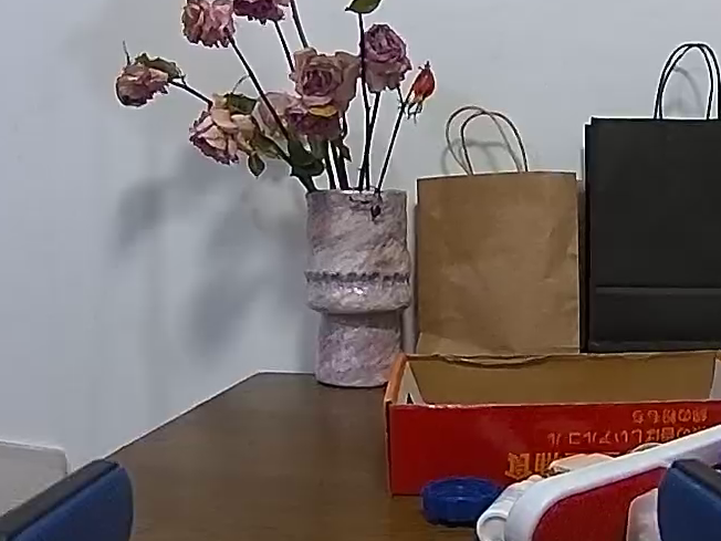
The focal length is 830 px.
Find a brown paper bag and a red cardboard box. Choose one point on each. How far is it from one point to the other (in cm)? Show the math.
Brown paper bag: pixel (497, 267), depth ≈ 101.2 cm
Red cardboard box: pixel (459, 416), depth ≈ 59.2 cm
Gap across the image ≈ 13.1 cm
Depth gap = 101.2 − 59.2 = 42.0 cm
Straight-line distance = √(gap across the image² + depth gap²) = √(13.1² + 42.0²) = 44.0 cm
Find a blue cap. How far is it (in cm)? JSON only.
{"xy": [447, 501], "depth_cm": 53.6}
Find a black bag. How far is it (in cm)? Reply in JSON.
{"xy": [687, 251], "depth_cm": 92.7}
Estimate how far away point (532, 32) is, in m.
1.055
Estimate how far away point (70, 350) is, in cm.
120.4
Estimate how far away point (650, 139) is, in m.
0.934
